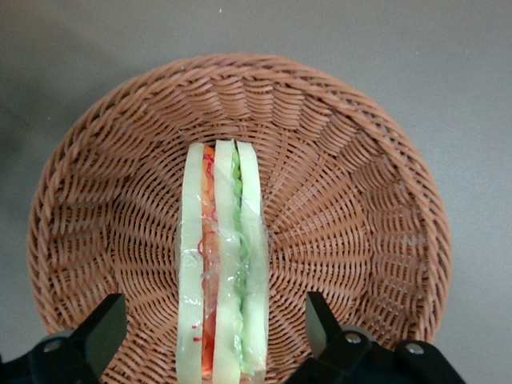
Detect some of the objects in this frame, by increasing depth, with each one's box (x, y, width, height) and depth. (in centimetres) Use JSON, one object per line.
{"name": "wrapped sandwich", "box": [176, 140, 93, 244], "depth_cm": 17.4}
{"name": "brown wicker basket", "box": [28, 54, 423, 329], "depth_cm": 24.5}

